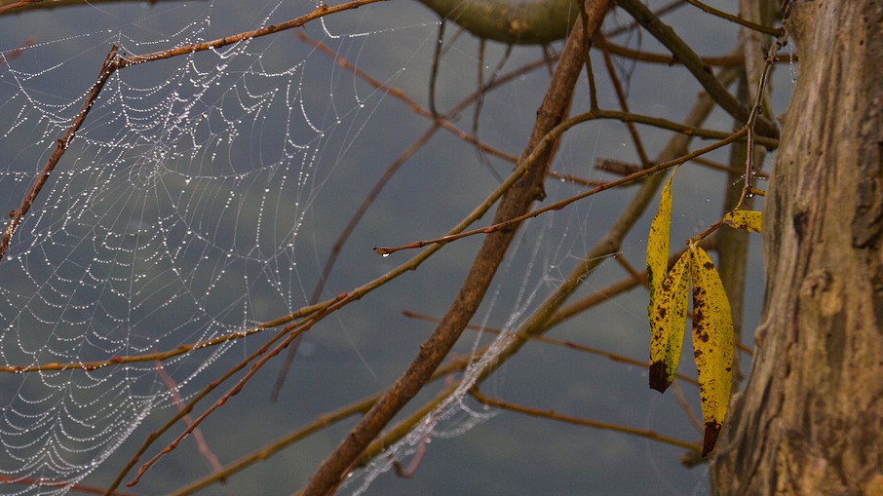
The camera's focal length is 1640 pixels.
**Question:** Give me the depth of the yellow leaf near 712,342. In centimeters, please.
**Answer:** I'd say 58.2 cm.

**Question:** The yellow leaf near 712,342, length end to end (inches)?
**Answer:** About 2.8 in.

